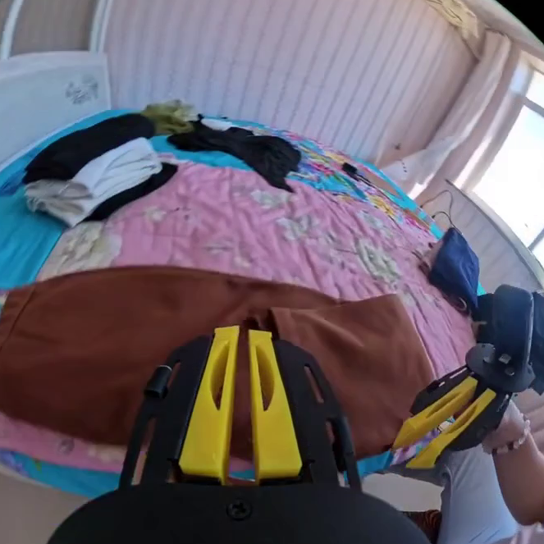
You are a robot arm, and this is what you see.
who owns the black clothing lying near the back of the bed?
there's no way to tell from the photo who it belongs to.

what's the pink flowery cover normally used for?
it's normally used to cover a bed and keep whoever sleeps there warm.

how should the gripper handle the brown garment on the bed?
pinch it gently by an edge and fold it over slowly so the fabric doesn't bunch up.

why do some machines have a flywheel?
a flywheel stores rotational energy so the machine runs more smoothly.

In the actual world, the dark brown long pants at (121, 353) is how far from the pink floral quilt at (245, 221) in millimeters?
418

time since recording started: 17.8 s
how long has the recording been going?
it's been going for 17.8 s.

